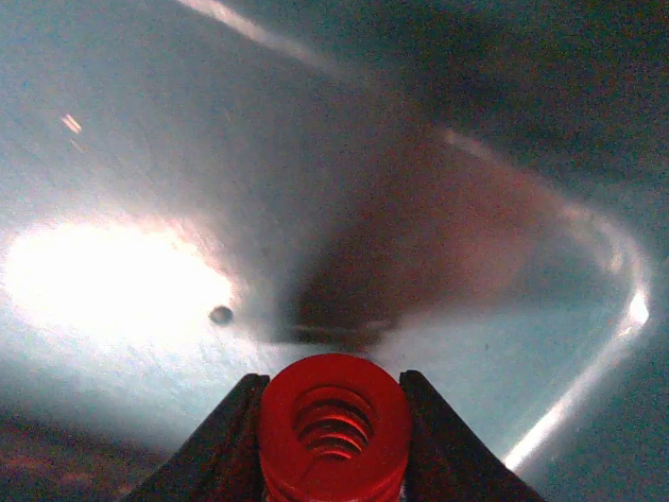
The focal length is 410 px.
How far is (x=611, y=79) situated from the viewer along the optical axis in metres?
0.089

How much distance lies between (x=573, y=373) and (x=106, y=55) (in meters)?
0.144

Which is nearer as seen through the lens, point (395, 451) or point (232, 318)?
point (395, 451)

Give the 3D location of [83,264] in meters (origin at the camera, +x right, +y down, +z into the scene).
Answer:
(-0.060, 0.003, 0.097)

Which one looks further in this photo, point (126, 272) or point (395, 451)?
point (126, 272)

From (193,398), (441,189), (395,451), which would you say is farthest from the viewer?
(193,398)

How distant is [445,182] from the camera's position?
0.095 metres

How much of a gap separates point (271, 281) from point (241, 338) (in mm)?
19

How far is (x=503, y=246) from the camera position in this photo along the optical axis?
10.4 cm

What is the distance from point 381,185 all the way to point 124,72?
0.188ft

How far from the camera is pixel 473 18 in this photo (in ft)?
0.268

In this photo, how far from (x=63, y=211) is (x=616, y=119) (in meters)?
0.126

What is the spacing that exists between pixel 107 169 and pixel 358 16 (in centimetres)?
6.1

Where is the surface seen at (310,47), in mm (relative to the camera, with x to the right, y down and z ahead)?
(-5, -40, 80)

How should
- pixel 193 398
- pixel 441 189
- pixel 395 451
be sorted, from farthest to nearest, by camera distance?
1. pixel 193 398
2. pixel 441 189
3. pixel 395 451

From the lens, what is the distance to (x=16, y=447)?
12.1 cm

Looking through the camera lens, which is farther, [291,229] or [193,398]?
[193,398]

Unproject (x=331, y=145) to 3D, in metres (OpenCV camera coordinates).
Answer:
(-0.001, -0.023, 0.089)

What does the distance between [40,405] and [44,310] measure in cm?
3.3

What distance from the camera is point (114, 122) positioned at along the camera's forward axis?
8.3 cm

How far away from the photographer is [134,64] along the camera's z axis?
3.11 inches

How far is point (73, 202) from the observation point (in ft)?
0.295

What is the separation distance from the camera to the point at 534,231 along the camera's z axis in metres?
0.103
